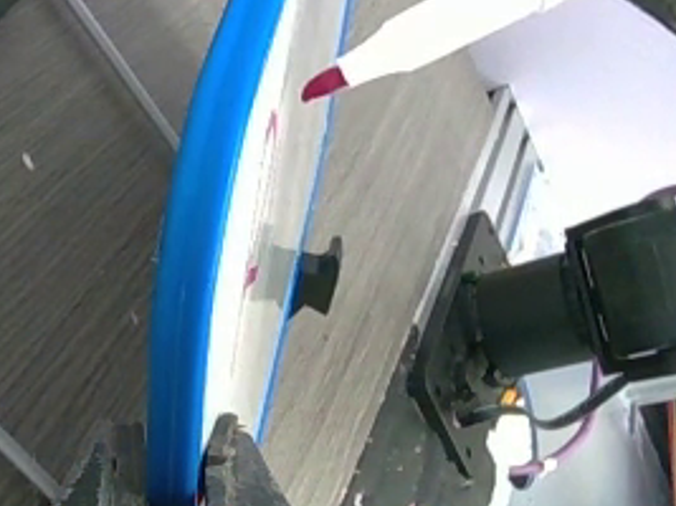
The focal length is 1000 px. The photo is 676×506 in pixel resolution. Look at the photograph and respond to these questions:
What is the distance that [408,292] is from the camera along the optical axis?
538 millimetres

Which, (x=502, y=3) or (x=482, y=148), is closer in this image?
(x=502, y=3)

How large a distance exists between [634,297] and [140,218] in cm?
27.6

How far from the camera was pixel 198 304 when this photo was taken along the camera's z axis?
101mm

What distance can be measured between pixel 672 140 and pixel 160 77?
0.550 meters

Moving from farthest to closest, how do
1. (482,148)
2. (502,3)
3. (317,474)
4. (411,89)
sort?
1. (482,148)
2. (411,89)
3. (317,474)
4. (502,3)

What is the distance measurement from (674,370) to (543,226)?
292 millimetres

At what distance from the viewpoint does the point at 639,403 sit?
2.957 ft

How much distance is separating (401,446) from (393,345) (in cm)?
5.3

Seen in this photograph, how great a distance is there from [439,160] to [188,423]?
0.544 metres

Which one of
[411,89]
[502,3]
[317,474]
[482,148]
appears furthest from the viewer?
[482,148]

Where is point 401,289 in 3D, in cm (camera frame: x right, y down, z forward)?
(3.2, 2.0, 53.2)

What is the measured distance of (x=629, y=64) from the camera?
79.3 centimetres

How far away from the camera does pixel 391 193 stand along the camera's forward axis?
55.4 centimetres

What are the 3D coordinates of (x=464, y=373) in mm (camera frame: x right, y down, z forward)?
(66, 65, 541)

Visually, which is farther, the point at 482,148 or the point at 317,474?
the point at 482,148

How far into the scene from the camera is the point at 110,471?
0.114m

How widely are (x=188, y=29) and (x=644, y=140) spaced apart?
0.516 m

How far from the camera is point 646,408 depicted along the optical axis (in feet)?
3.032

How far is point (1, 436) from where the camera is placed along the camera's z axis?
252 mm

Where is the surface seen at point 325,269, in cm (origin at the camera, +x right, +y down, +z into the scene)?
(-0.6, 0.7, 38.0)

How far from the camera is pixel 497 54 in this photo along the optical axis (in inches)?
31.76
